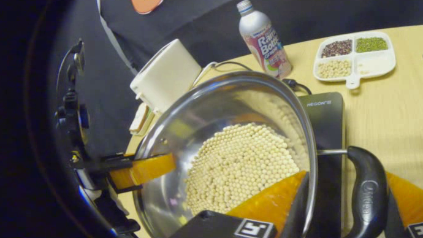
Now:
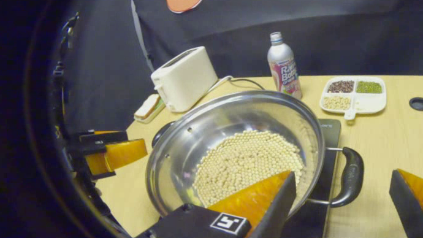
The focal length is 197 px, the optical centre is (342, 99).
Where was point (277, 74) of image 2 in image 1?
[255, 48]
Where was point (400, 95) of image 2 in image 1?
[410, 49]
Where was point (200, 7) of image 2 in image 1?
[167, 1]
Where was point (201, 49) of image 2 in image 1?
[175, 42]
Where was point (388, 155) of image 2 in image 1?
[410, 124]
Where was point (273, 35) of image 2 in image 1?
[240, 5]
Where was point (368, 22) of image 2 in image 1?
out of view
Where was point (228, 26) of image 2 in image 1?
[200, 10]
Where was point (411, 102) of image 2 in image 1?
out of view
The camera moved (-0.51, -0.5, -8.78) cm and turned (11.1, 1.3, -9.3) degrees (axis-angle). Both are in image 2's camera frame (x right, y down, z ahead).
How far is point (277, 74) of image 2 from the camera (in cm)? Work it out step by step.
Match in image 1: (255, 48)
Lens distortion: too large to triangulate
Depth ~ 44.1 cm
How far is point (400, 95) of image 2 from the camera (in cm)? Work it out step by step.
Match in image 1: (410, 49)
Lens distortion: too large to triangulate
Depth ~ 46.3 cm
